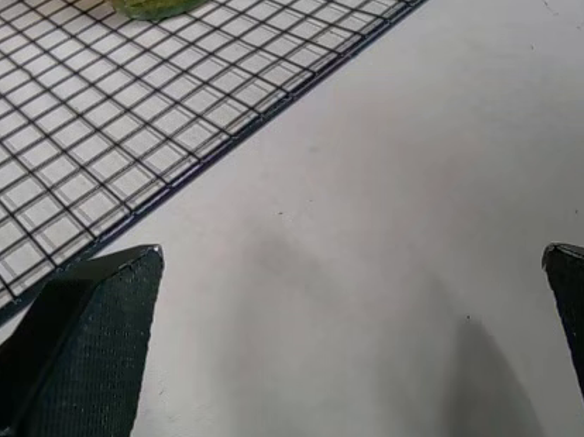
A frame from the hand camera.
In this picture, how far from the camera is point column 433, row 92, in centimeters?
16.7 cm.

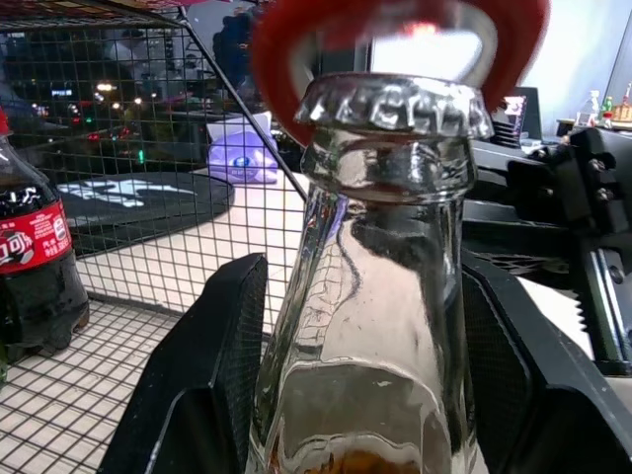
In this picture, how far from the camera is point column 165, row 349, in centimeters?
6.7 cm.

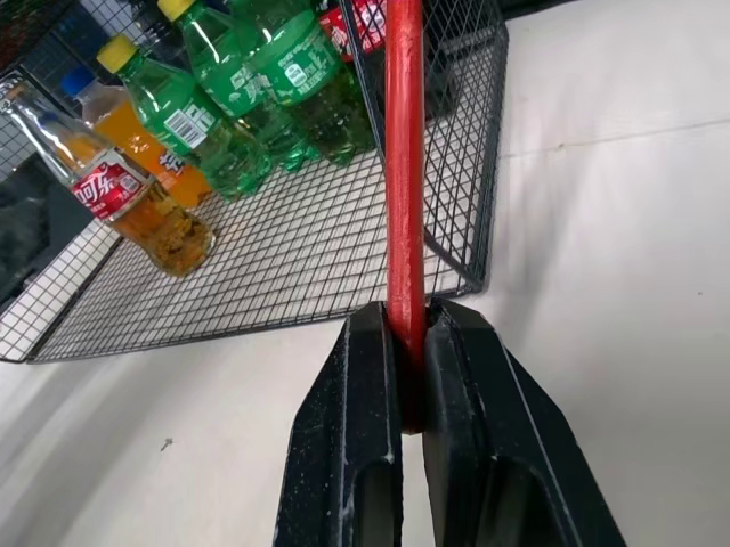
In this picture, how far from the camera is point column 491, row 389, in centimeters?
6.5 cm.

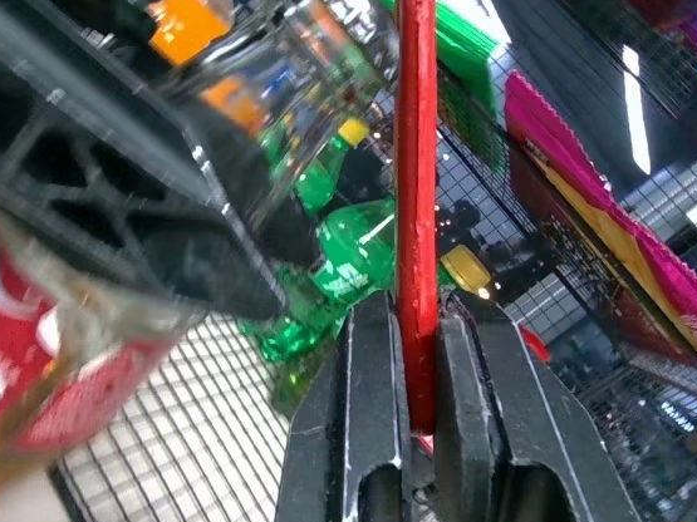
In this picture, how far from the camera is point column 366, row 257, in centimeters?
32.3 cm.

